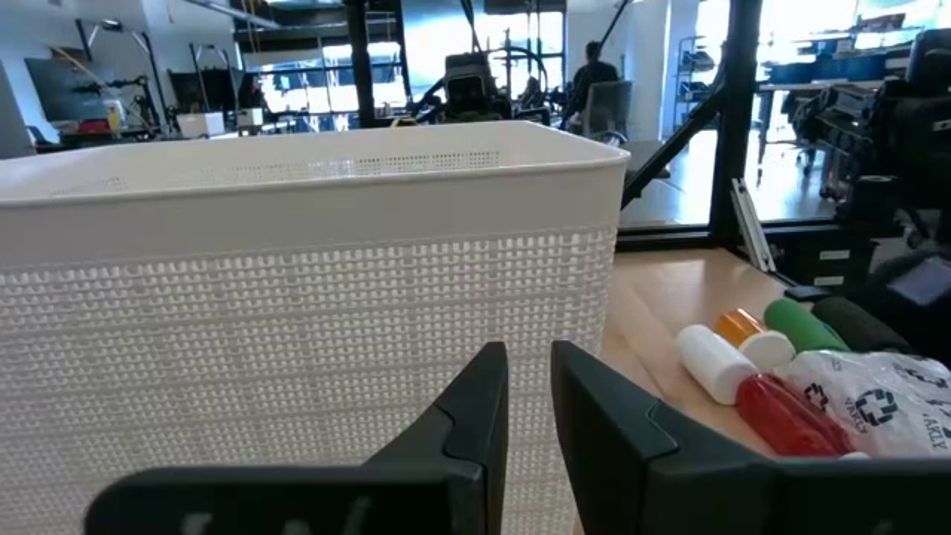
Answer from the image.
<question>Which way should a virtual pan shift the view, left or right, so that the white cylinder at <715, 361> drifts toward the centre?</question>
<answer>Right</answer>
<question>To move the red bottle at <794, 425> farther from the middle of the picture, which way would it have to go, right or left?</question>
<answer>Right</answer>
